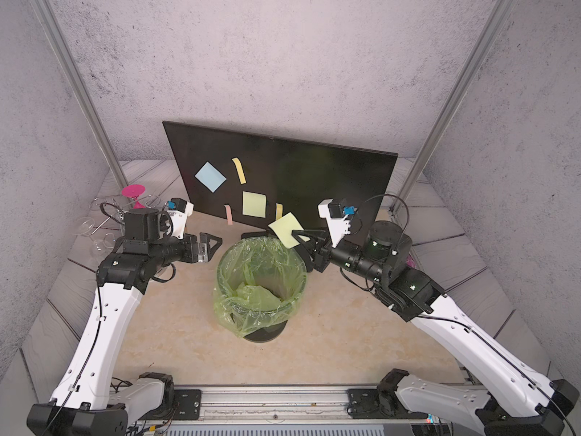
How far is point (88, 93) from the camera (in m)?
0.879
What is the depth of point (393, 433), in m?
0.708
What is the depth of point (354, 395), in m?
0.753
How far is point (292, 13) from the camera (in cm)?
73.7
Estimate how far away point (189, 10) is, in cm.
72.9
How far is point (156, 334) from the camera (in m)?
0.879
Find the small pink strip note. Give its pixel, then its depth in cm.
(229, 216), 93.2 cm
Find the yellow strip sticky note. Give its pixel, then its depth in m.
(242, 177), 0.772 m
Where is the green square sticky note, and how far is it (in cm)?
(254, 204), 82.9 cm
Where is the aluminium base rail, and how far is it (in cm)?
(195, 405), 74.0 cm
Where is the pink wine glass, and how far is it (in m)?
(134, 190), 0.910 m
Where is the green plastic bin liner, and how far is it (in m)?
(261, 279), 0.883 m
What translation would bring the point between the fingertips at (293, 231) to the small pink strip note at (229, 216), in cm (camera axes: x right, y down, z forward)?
-16.9, -4.7, 30.7
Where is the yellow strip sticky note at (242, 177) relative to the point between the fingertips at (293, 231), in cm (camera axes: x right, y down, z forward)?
-12.1, -14.9, 14.8
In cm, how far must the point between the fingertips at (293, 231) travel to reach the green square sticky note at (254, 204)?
23.5
